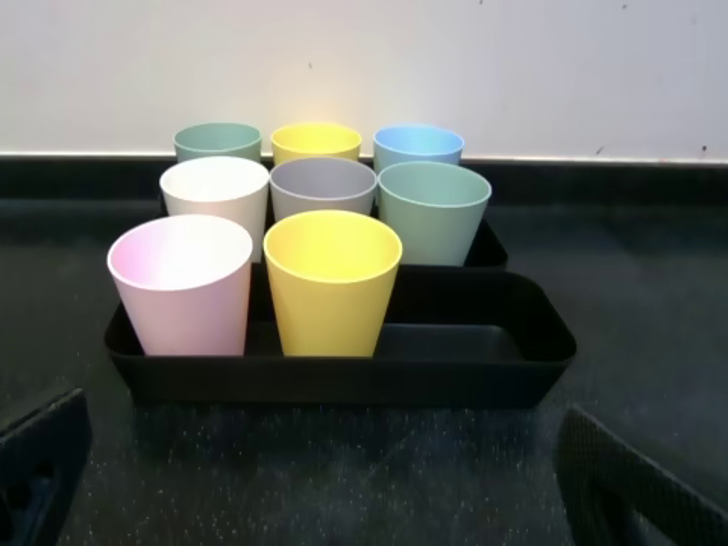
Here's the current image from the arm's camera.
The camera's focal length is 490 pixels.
Operator: Moving the yellow cup at column 332, row 249 horizontally to reach the black tray at column 457, row 305: right or left?
Robot: Right.
Operator: Is the yellow cup at column 332, row 249 less wide than 9 centimeters? Write 1 for yes and 0 for no.
Robot: 1
Operator: Across the image, toward the yellow cup at column 332, row 249, which way does the pink cup at column 178, row 260 need to go? Left or right?
Robot: Right.
Operator: With an aperture of 4 centimeters, is the gripper wide enough for the pink cup at column 178, row 260? Write 1 for yes and 0 for no.
Robot: 0
